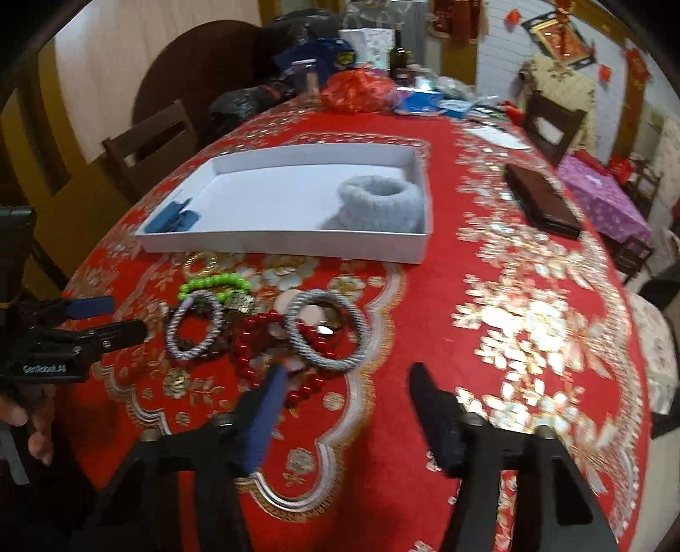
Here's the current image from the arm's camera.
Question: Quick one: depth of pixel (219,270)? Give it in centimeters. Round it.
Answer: It's roughly 24 cm from the lens.

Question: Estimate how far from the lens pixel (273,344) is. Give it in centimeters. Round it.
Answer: The camera is 18 cm from pixel (273,344).

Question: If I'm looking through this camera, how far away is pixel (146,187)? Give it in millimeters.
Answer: It's 646 mm away.

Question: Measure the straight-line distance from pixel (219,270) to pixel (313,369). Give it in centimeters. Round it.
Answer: approx 14 cm

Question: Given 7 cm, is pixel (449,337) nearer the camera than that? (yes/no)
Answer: no

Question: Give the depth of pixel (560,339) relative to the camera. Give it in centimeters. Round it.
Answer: 16 cm from the camera.

